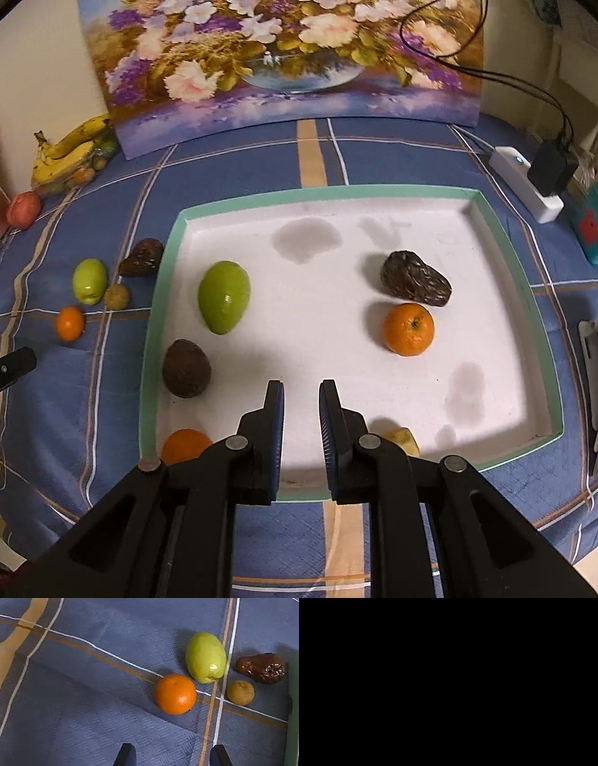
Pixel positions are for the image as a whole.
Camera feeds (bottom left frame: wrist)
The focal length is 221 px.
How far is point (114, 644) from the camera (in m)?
0.213
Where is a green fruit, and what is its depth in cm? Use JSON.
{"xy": [206, 657], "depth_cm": 19.1}
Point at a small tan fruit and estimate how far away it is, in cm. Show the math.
Pixel: (240, 692)
Edge pixels: (240, 679), (240, 705)
Apparent span = 705 - 679 = 26 px
Physical span ~ 2.4 cm
Depth = focal length * physical span / apparent span = 221 * 2.4 / 26 = 20.4 cm
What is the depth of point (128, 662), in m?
0.208
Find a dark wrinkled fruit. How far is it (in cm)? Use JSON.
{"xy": [261, 668], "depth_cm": 21.3}
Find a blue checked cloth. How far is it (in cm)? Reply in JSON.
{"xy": [94, 599], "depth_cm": 22.9}
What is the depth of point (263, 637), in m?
0.253
